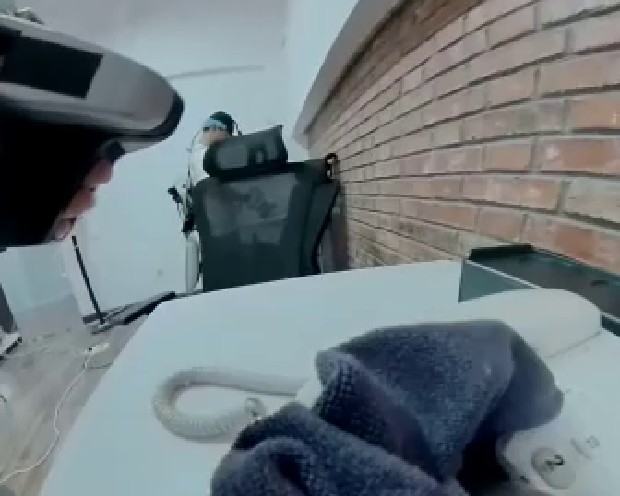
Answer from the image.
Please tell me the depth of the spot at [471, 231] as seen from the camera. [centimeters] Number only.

52.1

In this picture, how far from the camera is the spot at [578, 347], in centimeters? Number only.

10.8

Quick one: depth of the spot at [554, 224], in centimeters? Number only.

31.8

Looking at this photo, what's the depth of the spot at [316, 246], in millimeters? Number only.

1522

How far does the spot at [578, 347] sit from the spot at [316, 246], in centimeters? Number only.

142.0

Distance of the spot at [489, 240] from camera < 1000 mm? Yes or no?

Yes

